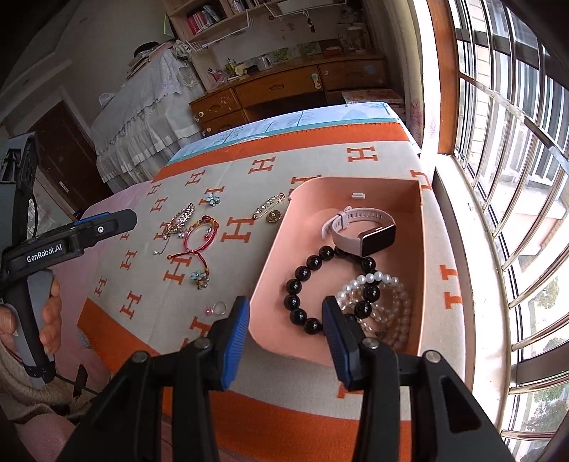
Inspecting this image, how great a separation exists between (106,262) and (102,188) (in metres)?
2.385

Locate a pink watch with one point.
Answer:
(359, 227)

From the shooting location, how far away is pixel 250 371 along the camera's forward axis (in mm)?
174

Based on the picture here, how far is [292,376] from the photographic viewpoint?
0.529 feet

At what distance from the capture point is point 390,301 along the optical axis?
162mm

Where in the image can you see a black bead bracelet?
(302, 284)

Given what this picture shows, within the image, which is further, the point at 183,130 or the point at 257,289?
the point at 183,130

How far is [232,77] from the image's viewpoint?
1.158m

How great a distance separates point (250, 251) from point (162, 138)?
1.497 m

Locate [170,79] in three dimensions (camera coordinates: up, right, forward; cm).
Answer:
(112.5, -77.5, 99.8)

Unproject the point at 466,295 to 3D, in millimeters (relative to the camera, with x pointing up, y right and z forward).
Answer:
(-148, 524, 456)

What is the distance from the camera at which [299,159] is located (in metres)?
0.346

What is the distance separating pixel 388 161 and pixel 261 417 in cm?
34.8

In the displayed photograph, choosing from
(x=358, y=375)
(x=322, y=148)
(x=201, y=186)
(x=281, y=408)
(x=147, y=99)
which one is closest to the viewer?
(x=358, y=375)

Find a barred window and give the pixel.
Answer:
(516, 142)

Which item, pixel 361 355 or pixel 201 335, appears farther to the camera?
pixel 201 335

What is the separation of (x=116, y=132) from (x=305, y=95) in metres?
1.683

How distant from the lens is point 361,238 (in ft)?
0.574

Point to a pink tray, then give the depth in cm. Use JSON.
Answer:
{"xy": [277, 242], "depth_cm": 19.5}

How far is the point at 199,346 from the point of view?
0.073 m

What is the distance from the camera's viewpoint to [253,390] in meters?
0.162
